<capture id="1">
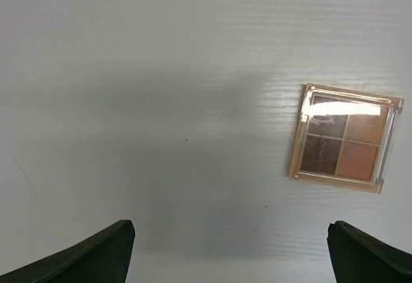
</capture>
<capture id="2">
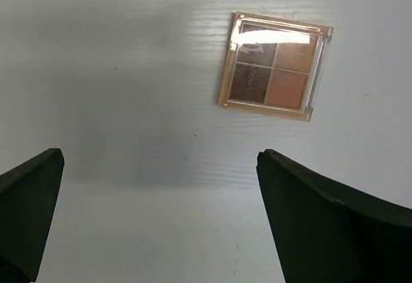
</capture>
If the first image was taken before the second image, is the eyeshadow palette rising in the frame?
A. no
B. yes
B
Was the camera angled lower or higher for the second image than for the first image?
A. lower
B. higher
A
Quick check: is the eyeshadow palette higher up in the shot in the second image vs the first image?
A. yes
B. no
A
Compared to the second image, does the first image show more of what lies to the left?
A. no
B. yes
B
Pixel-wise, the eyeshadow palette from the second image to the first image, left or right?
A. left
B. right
B
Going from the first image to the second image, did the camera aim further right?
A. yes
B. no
A
